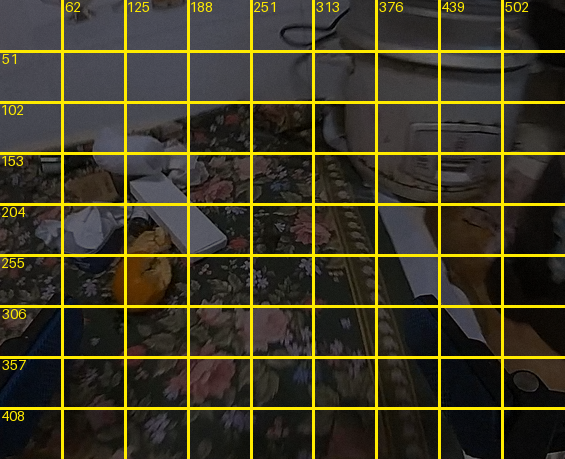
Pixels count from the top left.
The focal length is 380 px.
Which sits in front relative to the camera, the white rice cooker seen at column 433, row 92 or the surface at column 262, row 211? The white rice cooker seen at column 433, row 92.
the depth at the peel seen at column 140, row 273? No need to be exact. Roughly 37cm.
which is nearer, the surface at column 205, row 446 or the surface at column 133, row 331 The surface at column 205, row 446.
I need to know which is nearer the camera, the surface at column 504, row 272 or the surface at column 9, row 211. The surface at column 504, row 272.
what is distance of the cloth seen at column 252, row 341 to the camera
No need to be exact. Roughly 36cm.
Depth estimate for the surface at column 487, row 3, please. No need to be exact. Roughly 28cm.
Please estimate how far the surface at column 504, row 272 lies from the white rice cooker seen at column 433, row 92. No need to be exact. Roughly 19cm.
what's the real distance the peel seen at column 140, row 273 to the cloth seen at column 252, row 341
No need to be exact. Roughly 13cm.
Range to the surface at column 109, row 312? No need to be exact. Roughly 39cm.
